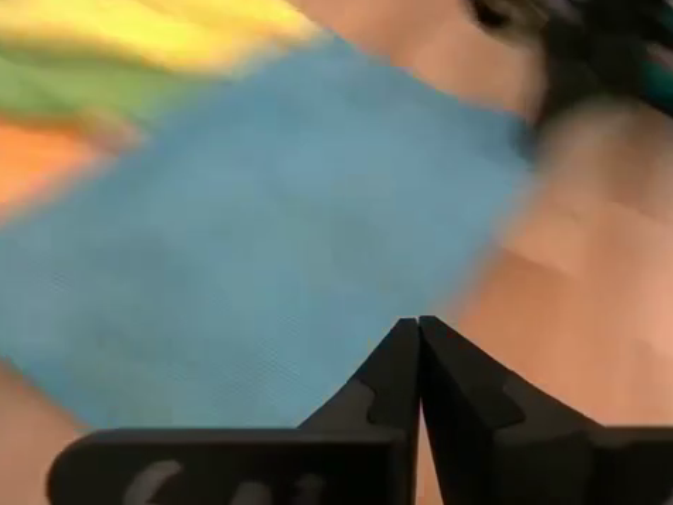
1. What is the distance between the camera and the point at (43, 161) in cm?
26.0cm
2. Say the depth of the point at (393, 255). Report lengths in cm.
23.3cm
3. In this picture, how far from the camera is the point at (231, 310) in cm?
20.7cm
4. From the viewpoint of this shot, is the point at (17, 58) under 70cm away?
yes
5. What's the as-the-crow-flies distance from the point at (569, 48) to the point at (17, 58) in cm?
34.8cm
